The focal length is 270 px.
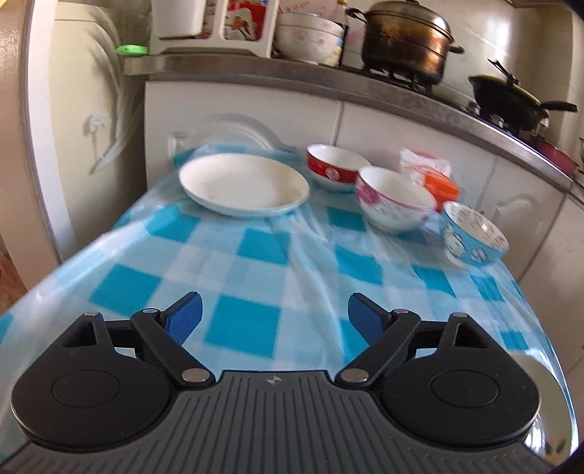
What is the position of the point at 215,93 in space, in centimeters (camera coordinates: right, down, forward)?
(-11.5, -25.2, 44.5)

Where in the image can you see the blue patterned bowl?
(475, 235)

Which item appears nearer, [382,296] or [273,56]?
[382,296]

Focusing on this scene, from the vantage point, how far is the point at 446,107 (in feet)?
1.307

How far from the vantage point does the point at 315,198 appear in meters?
0.404

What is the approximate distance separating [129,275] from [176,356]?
183 mm

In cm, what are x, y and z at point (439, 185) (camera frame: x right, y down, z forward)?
(29.0, -8.1, 42.1)

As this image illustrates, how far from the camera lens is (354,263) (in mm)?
288

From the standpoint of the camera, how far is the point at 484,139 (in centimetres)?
41.7

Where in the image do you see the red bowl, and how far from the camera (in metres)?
[334,167], 0.390 metres

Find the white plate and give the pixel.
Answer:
[244, 185]

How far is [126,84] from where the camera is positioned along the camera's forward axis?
460 mm

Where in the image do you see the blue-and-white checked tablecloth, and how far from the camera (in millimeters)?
(256, 277), 250 millimeters

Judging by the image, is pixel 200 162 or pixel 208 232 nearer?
pixel 208 232

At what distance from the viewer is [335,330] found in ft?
0.694

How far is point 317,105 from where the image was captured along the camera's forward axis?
1.473ft

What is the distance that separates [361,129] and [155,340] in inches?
19.38

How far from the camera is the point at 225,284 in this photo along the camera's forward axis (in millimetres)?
235

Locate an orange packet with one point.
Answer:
[434, 175]

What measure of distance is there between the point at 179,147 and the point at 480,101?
34.60 inches

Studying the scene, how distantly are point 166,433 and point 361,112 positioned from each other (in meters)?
0.514
